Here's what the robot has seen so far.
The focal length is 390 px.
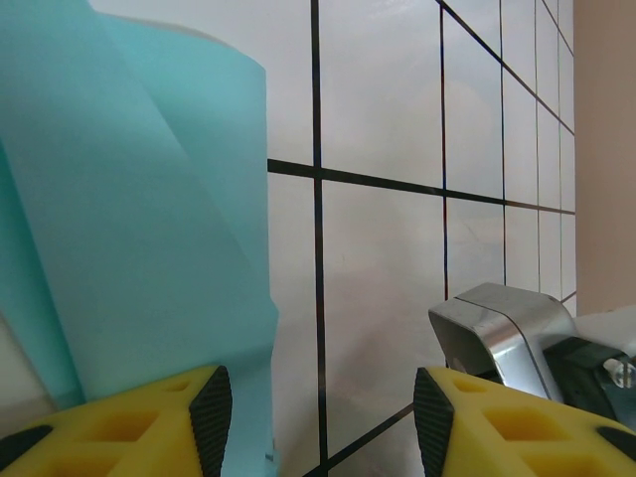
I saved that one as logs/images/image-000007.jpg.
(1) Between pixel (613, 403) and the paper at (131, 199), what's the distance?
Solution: 11.7 centimetres
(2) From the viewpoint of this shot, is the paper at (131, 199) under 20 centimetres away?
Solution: yes
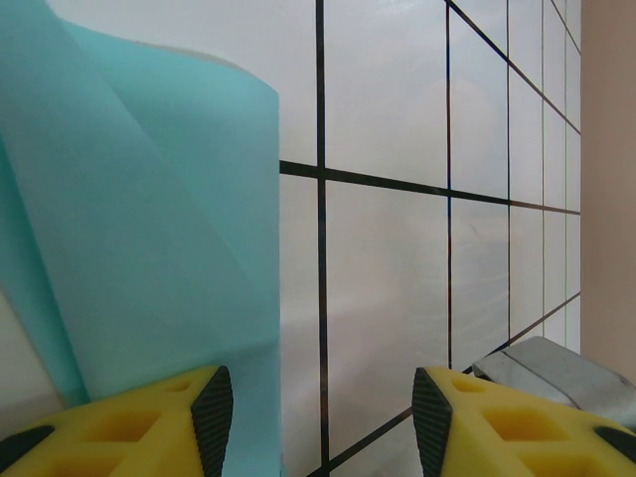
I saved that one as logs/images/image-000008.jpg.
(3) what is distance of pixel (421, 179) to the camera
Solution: 18.2 centimetres
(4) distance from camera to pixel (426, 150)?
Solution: 18.6 centimetres
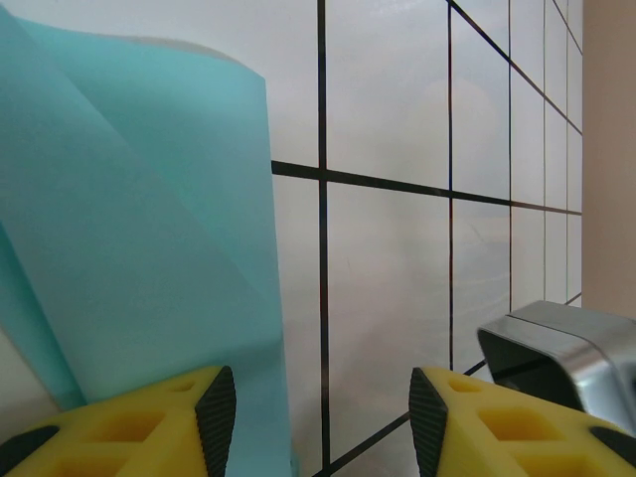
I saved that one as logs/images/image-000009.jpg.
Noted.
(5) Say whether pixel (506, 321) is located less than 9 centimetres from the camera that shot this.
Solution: no
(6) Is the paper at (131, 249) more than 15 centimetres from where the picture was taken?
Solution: no
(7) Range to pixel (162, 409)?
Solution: 7.1 centimetres
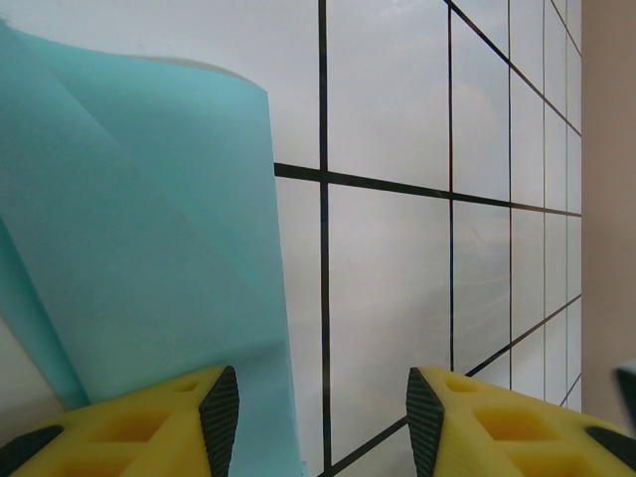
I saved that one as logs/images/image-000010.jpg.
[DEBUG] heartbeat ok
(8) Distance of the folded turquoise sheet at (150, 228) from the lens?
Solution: 8.7 centimetres
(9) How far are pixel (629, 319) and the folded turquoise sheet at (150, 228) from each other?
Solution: 62.5 centimetres
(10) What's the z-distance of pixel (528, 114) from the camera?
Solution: 31.5 centimetres
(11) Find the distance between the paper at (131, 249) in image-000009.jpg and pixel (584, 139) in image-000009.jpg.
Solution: 60.9 centimetres
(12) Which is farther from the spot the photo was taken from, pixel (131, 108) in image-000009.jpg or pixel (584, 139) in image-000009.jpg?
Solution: pixel (584, 139) in image-000009.jpg
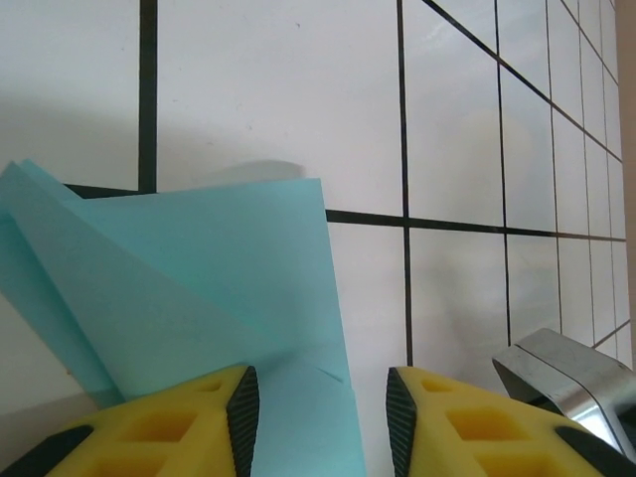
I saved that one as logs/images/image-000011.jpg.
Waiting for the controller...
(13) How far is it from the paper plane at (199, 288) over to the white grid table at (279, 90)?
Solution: 6.1 centimetres
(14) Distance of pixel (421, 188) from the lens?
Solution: 16.3 centimetres
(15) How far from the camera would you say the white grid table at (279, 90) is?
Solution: 11.3 centimetres
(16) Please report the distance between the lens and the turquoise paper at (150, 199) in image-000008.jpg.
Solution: 8.8 centimetres
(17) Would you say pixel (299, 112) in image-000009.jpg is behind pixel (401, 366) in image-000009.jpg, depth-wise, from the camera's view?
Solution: no
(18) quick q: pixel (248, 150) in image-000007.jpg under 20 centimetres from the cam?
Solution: yes
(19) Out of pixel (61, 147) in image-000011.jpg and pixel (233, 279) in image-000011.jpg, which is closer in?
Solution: pixel (61, 147) in image-000011.jpg
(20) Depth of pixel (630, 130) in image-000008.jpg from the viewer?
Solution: 50.1 centimetres
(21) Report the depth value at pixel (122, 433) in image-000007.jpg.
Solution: 7.2 centimetres
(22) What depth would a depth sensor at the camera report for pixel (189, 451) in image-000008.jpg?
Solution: 6.9 centimetres
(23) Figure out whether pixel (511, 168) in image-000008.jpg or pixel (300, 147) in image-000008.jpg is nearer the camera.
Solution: pixel (300, 147) in image-000008.jpg
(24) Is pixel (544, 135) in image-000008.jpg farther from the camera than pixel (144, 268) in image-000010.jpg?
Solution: yes
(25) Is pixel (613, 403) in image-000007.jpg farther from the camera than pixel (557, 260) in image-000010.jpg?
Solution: no
